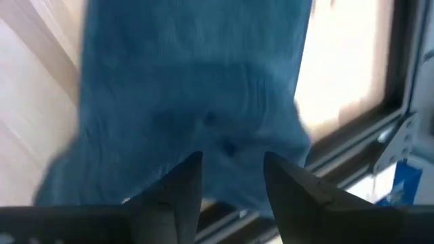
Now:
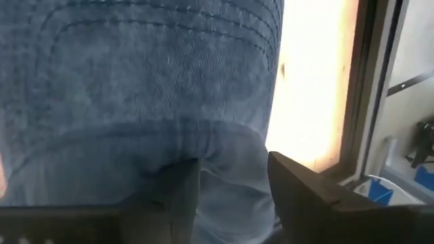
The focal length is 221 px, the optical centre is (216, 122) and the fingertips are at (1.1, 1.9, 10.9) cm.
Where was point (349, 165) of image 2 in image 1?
[394, 100]
